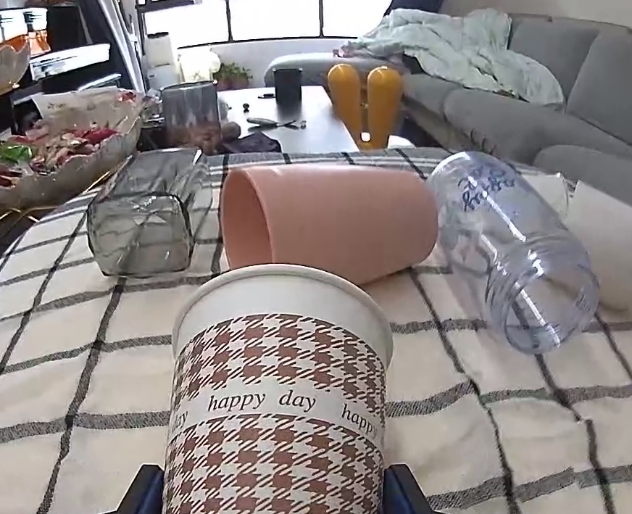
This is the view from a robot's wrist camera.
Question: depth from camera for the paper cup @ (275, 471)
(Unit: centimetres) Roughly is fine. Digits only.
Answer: 8

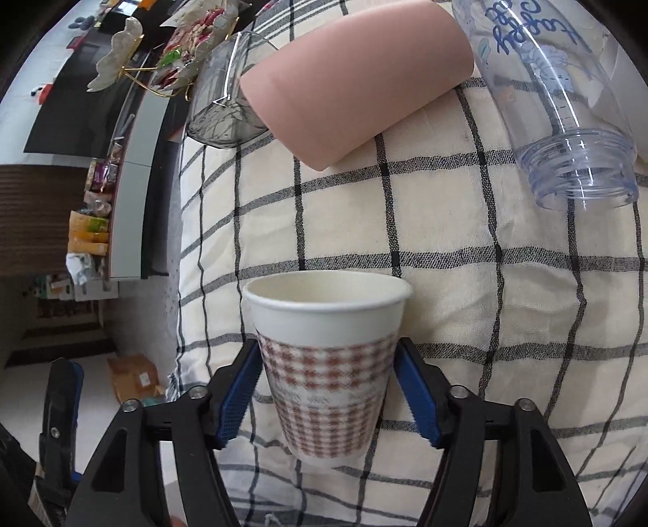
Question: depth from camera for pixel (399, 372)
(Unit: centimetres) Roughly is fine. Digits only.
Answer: 10

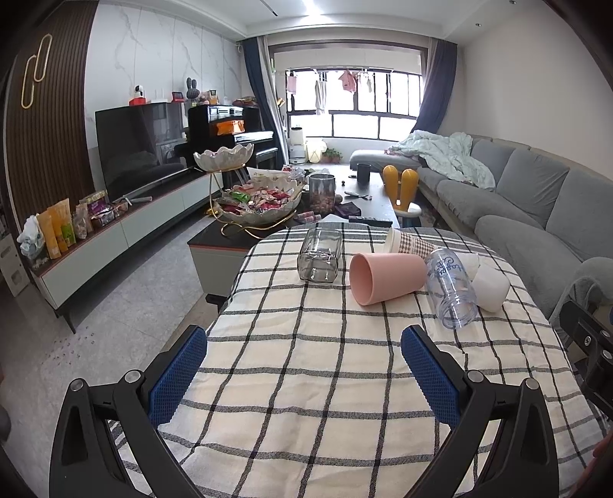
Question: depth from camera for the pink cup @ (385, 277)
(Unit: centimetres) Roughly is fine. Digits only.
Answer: 30

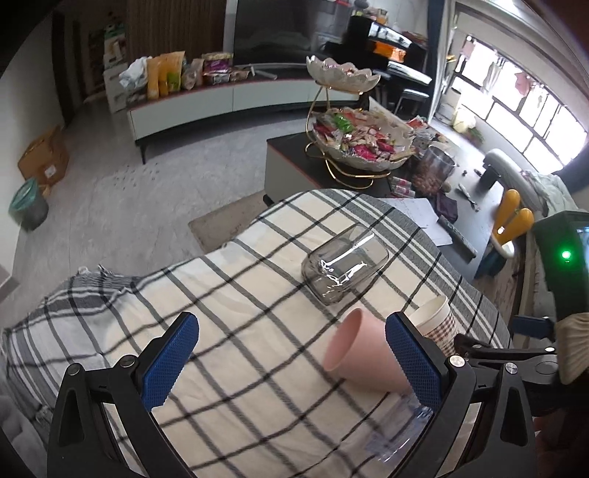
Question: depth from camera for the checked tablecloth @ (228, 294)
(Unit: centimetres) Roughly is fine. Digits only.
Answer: 26

